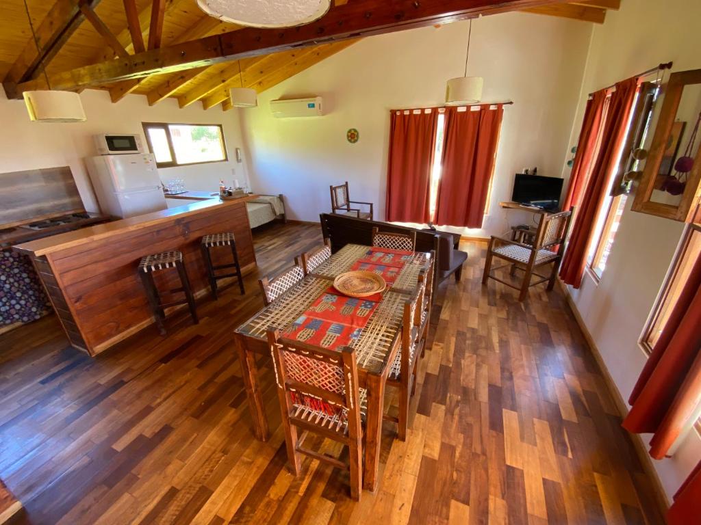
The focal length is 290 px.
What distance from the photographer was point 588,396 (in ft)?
6.49

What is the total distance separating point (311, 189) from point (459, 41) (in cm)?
333

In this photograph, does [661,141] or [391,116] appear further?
[391,116]

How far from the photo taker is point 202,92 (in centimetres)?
447

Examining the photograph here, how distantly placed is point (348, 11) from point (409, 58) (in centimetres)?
268

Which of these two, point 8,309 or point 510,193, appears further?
point 510,193

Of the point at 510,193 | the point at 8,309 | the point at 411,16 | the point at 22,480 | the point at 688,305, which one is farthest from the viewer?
the point at 510,193

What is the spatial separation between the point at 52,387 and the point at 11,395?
0.24 meters

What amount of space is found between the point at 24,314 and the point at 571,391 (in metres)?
4.88

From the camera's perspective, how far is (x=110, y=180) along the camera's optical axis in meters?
3.60

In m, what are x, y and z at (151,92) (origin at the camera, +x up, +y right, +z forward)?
(2.53, -2.96, 4.32)

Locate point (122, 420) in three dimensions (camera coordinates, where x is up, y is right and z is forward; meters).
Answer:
(-1.01, -1.46, 1.85)

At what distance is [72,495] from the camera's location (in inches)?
57.7

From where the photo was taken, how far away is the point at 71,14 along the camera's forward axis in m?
2.61

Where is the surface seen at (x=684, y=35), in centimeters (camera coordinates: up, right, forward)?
(130, 192, 166)

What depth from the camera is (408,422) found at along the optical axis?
1.81 m

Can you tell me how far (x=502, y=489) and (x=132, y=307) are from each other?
311 cm

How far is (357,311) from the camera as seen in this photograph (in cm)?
158

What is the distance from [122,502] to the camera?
1.43 m

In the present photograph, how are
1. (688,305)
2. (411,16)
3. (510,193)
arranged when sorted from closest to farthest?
(688,305)
(411,16)
(510,193)

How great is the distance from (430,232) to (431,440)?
5.84 ft

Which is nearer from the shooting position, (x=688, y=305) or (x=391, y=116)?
(x=688, y=305)

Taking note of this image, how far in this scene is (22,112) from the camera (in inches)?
127
